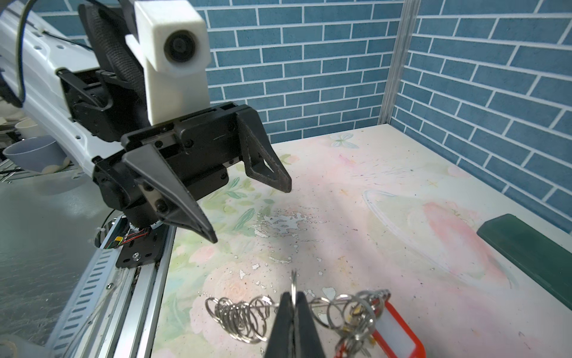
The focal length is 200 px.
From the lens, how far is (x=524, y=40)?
1.321 ft

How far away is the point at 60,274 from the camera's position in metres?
0.347

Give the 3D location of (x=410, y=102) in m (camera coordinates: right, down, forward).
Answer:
(0.410, -0.273, 0.693)

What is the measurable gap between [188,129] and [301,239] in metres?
0.279

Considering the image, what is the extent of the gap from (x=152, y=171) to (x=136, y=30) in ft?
0.255

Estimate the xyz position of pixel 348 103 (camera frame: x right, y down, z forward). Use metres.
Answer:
(0.210, -0.284, 0.739)

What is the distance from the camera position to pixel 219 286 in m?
0.321

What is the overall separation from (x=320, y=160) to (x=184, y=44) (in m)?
0.488

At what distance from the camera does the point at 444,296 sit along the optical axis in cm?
29.7

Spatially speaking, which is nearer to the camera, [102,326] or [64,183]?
[102,326]

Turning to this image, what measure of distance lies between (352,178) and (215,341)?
418 mm

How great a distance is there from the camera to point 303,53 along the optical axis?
606 millimetres

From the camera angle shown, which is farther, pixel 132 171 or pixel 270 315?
pixel 270 315

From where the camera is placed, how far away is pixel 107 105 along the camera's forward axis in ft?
0.689

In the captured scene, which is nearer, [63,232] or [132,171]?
[132,171]

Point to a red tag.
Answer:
(396, 331)

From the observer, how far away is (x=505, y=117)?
0.453 metres

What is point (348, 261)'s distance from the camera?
34.4 centimetres
